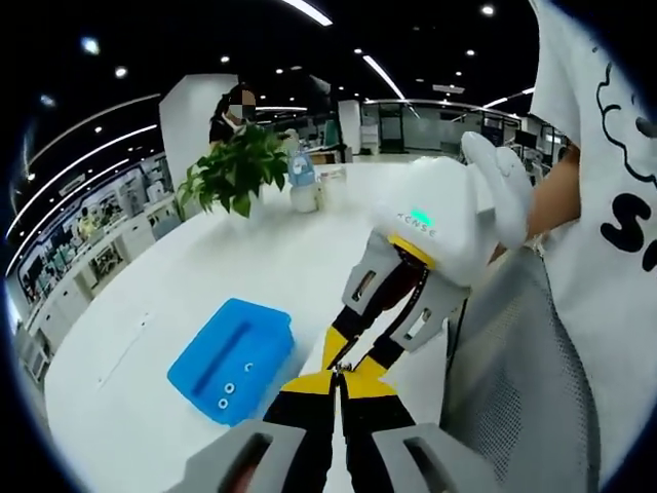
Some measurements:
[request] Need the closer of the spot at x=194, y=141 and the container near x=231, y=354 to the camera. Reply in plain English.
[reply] The container near x=231, y=354 is closer.
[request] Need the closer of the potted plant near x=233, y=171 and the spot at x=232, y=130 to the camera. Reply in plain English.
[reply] The potted plant near x=233, y=171 is closer.
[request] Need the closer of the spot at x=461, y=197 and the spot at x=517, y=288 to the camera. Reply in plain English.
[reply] The spot at x=461, y=197 is closer.
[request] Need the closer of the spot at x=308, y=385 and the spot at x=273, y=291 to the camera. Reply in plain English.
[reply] The spot at x=308, y=385 is closer.
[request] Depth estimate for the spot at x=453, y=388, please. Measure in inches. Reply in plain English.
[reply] I'd estimate 8.3 inches.
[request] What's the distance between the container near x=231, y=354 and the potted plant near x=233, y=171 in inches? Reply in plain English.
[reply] It comes to 17.6 inches.
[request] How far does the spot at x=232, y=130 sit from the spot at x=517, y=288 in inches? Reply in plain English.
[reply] Estimated: 58.2 inches.
